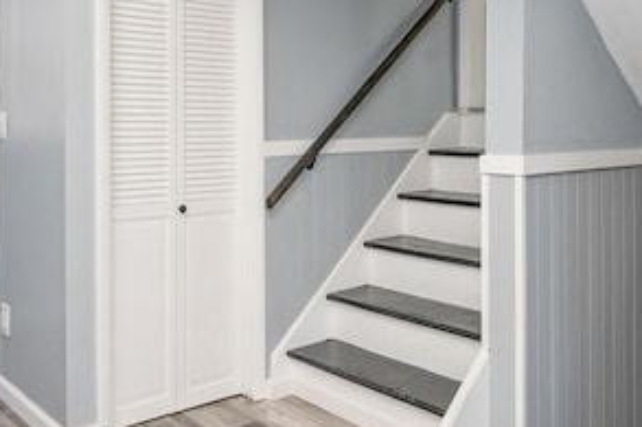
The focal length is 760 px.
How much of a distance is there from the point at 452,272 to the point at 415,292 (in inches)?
10.4

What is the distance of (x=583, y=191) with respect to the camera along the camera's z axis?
2.78 metres

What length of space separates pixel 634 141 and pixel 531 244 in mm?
771

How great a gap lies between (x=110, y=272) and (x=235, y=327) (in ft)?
2.20

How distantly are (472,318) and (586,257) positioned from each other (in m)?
0.50

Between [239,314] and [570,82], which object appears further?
[239,314]

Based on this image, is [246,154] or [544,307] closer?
[544,307]

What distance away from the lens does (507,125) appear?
8.34 feet

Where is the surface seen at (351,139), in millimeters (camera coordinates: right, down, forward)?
(148, -361, 3608)

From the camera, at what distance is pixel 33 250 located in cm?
309

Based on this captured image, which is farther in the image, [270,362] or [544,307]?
[270,362]

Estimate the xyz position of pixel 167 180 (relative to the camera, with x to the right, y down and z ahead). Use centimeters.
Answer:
(-63, -14, 312)

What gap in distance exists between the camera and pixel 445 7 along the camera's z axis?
161 inches

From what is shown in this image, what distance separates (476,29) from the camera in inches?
166

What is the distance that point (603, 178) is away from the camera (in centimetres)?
285

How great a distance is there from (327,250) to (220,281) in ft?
1.72

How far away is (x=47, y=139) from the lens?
2927 millimetres

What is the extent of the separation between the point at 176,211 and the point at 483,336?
1.34 metres

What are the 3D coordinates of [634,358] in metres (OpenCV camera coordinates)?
(1.26, 0.58, 3.08)

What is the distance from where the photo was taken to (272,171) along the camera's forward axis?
3.34 metres

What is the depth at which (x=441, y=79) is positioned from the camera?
4.07 meters
